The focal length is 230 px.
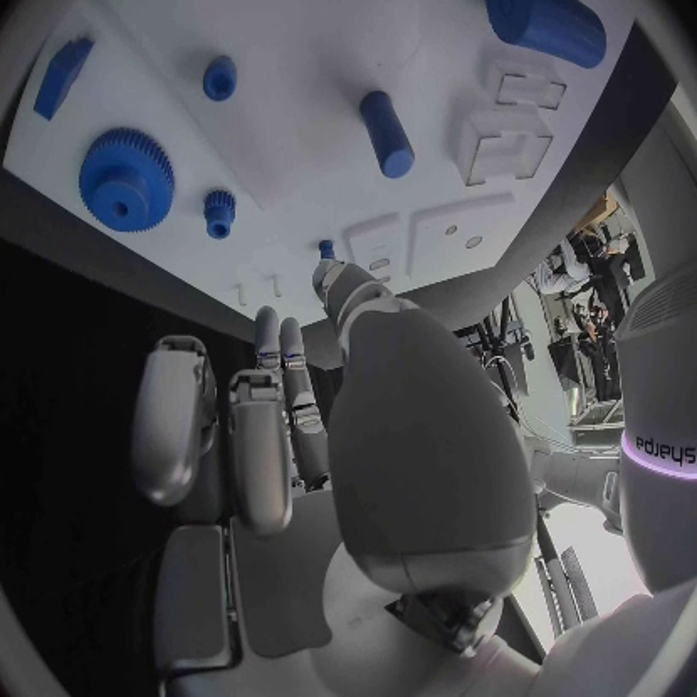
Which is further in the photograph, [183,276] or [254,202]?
[183,276]

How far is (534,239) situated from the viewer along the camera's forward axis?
27.2 cm

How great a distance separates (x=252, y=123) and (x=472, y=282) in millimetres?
413

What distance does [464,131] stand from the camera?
0.116 metres

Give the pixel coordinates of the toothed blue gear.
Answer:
[126,177]

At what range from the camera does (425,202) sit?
18.0 centimetres

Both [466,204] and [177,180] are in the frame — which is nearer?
[177,180]

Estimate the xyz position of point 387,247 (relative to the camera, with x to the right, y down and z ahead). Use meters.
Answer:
(0.039, -0.082, 0.220)

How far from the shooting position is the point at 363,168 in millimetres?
137

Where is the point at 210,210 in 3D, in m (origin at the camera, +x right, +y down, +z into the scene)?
(-0.087, -0.071, 0.118)

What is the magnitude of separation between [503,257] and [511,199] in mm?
161

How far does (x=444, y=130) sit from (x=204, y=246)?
0.630 ft

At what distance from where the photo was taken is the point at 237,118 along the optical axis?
79mm

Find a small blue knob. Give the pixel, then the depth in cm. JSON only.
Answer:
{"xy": [217, 209], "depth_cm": 11.9}

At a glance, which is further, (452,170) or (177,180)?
(452,170)

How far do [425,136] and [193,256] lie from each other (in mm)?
193

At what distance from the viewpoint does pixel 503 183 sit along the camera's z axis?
6.58 inches

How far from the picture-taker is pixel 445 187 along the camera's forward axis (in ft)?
0.547

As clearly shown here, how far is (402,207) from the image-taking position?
181mm
